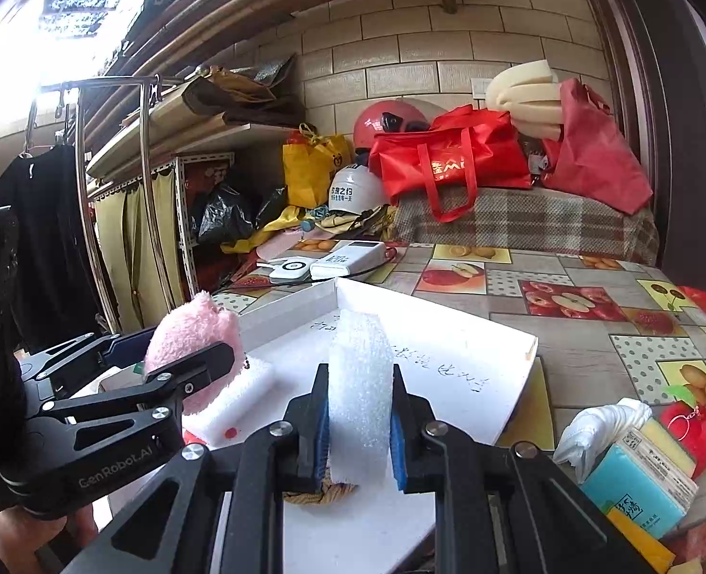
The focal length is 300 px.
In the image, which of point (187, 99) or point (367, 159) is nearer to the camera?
point (187, 99)

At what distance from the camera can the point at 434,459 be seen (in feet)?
0.220

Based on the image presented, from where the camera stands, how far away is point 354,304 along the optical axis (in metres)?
0.355

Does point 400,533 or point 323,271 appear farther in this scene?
point 323,271

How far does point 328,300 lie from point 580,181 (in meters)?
0.657

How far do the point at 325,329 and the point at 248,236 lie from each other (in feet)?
2.519

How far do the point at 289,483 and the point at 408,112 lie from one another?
93.9cm

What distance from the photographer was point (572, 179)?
53.8cm

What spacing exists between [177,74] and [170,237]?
3.680 ft

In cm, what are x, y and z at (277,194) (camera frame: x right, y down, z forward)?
(-25.8, -31.7, 95.5)

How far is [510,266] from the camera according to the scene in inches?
18.72

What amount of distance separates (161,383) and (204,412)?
0.334 ft

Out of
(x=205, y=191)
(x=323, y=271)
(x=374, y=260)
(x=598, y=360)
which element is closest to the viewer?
(x=598, y=360)

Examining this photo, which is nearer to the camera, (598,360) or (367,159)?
(598,360)

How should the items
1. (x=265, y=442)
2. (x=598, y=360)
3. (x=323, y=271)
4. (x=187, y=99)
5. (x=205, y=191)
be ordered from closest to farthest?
1. (x=265, y=442)
2. (x=598, y=360)
3. (x=323, y=271)
4. (x=187, y=99)
5. (x=205, y=191)

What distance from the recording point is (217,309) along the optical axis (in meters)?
0.166

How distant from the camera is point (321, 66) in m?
0.968

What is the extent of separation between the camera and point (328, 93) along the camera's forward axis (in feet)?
3.308

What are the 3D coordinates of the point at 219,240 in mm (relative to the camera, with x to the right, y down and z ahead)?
(-492, -175, 1004)

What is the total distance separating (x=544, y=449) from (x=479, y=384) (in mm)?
84

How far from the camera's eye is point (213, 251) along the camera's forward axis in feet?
3.601

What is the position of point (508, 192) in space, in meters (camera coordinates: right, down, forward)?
(0.373, -0.231, 0.615)

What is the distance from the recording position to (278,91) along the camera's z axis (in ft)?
3.270
